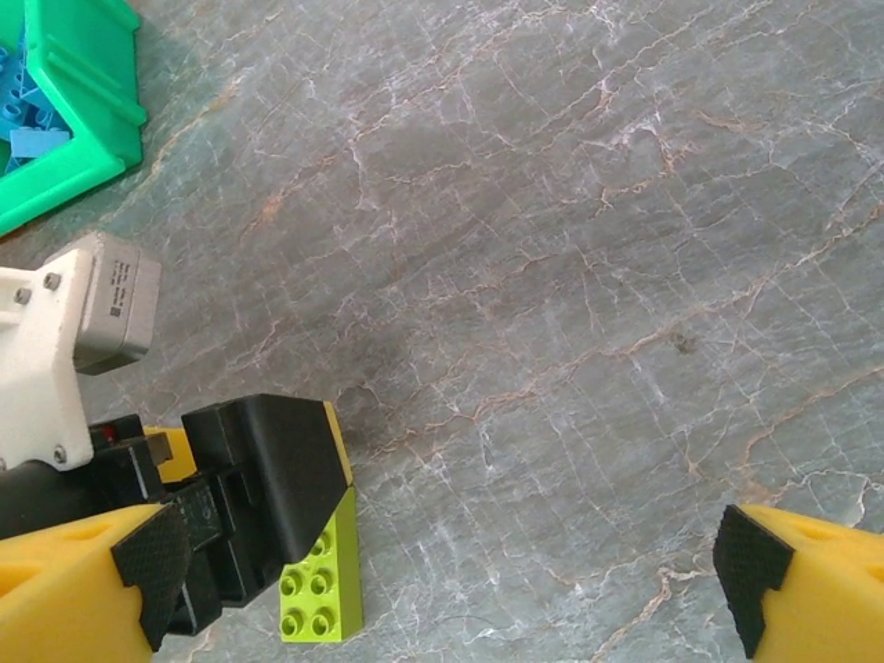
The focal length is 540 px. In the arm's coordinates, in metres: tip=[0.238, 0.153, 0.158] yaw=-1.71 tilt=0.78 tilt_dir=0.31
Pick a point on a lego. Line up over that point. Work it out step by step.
Lego: pixel (321, 587)
Going straight down, the gripper lands at: (587, 487)
Error right in the picture ≈ -0.114 m
Error up in the picture ≈ -0.044 m
Picture right, in the arm's axes = (cos(yaw), sin(yaw)) = (cos(-1.71), sin(-1.71)) = (-0.139, -0.990)
Picture up, in the arm's axes = (-sin(yaw), cos(yaw)) = (0.990, -0.139)
Move = error right × picture right + error up × picture up = -0.114 × (-0.139, -0.990) + (-0.044) × (0.990, -0.139) = (-0.028, 0.119) m
Target = tip + move = (0.238, 0.153) + (-0.028, 0.119) = (0.210, 0.272) m
Distance to move = √((-0.028)² + 0.119²) = 0.122 m
Lined up to begin with (within 0.02 m)? 0.122 ≥ 0.02, so no
